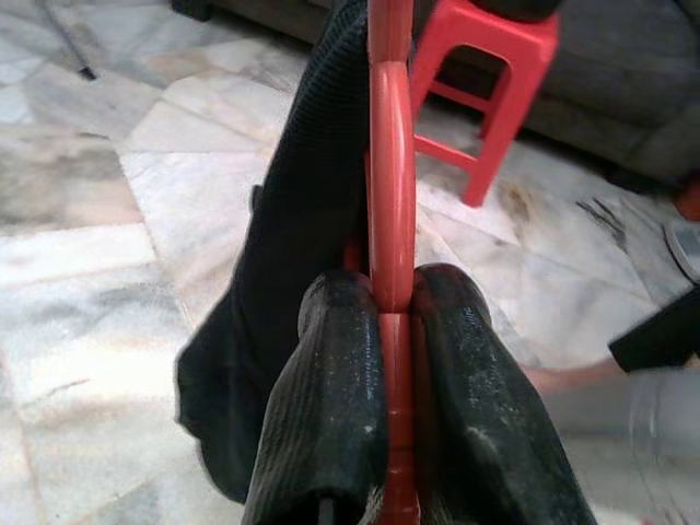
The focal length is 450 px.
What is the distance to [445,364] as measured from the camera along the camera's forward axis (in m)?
0.064

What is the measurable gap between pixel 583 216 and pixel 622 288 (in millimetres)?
256

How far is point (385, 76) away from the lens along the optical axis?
0.086 meters

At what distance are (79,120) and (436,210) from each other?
0.920 metres

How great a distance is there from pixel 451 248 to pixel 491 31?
0.493 meters

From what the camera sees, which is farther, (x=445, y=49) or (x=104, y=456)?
(x=445, y=49)

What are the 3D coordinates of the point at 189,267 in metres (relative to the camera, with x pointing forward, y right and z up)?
(0.886, -0.334, -0.011)

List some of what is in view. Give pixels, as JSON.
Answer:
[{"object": "red stool", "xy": [481, 65]}]

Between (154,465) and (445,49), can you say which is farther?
(445,49)

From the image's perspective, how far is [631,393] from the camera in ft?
0.965

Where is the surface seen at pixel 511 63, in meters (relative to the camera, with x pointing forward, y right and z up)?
(0.950, 0.337, 0.429)

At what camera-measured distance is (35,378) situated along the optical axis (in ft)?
2.298

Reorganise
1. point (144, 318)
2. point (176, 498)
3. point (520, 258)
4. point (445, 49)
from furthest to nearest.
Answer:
point (520, 258), point (445, 49), point (144, 318), point (176, 498)

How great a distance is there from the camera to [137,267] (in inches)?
33.84

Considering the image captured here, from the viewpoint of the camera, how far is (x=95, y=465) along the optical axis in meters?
0.651

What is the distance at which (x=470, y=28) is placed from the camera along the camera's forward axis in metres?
0.925

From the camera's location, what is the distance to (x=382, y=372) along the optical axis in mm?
65
